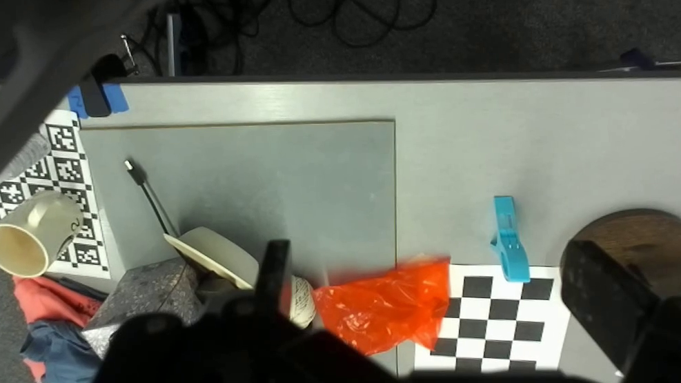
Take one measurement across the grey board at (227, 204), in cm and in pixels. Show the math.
Physical span ~ 42.0 cm
Edge pixels: (105, 208), (394, 200)
Apparent span = sqrt((394 - 105)**2 + (208 - 200)**2) = 289 px
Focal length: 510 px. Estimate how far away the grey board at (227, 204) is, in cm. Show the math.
Distance = focal length * physical span / apparent span = 510 * 42.0 / 289 = 74.1 cm
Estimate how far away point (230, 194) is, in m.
0.703
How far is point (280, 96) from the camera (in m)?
0.627
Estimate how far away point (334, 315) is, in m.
0.752
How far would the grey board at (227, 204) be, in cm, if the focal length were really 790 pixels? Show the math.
Distance = focal length * physical span / apparent span = 790 * 42.0 / 289 = 114.8 cm
